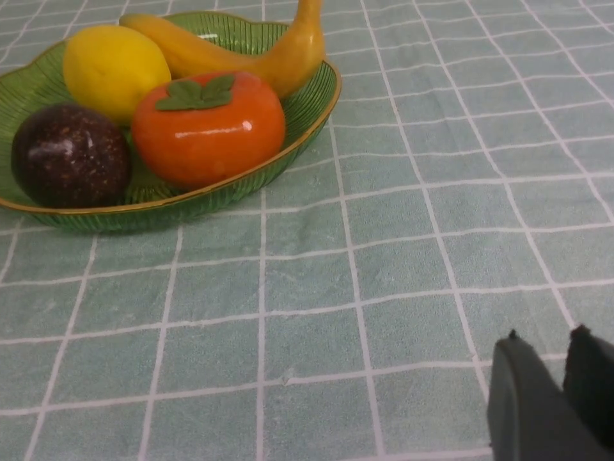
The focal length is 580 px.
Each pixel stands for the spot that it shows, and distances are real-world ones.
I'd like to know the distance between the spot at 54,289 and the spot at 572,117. 33.5 cm
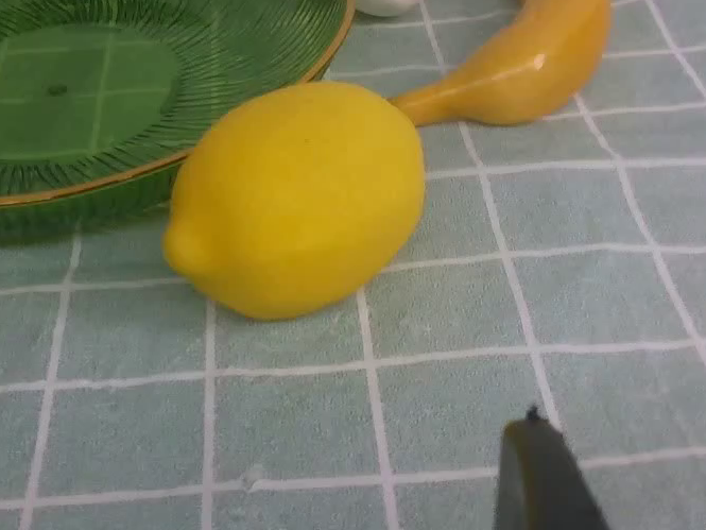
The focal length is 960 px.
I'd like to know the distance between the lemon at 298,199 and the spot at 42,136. 16.4 cm
